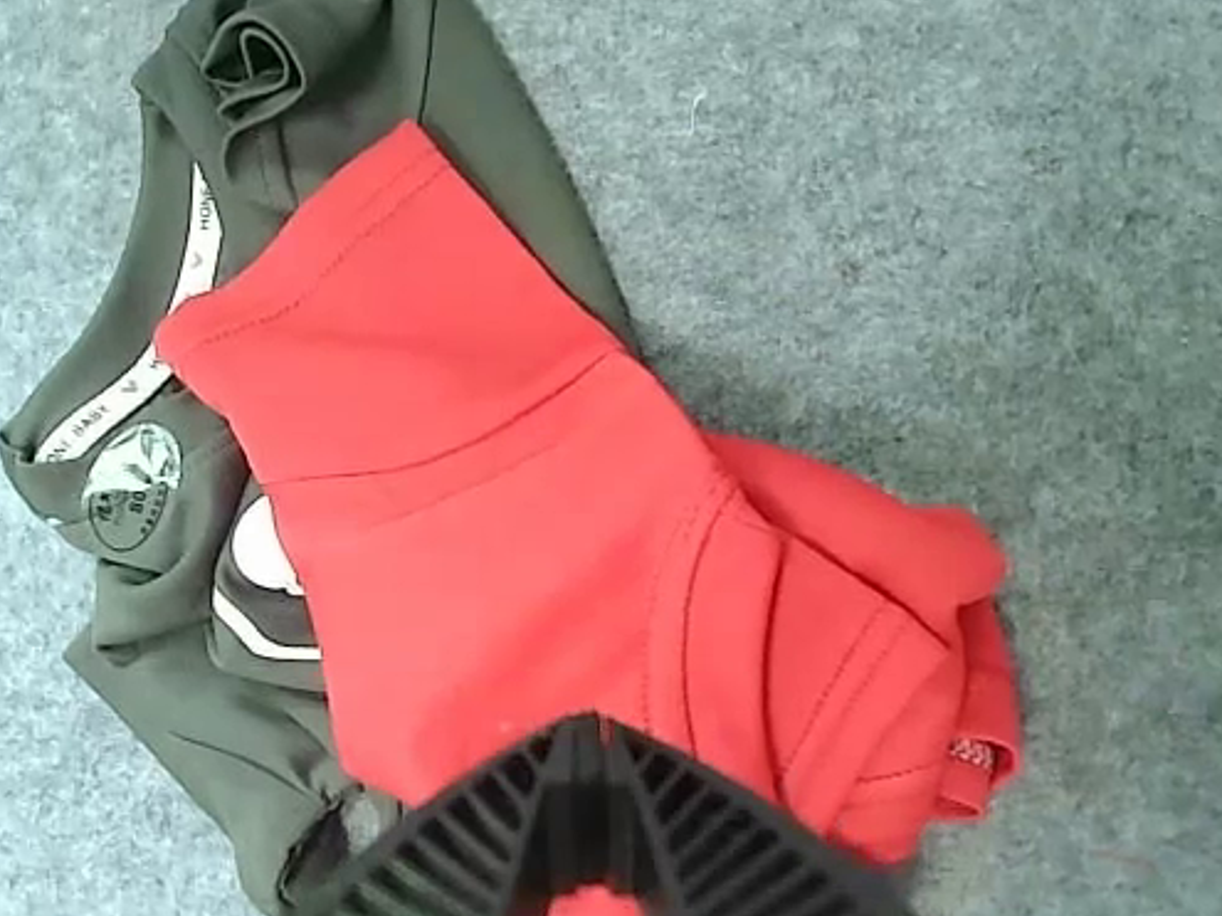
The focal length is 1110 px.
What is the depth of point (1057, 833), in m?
0.28
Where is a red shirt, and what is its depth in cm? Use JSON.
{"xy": [517, 534], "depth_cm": 25.2}
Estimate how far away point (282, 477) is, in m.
0.28
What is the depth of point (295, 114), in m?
0.30
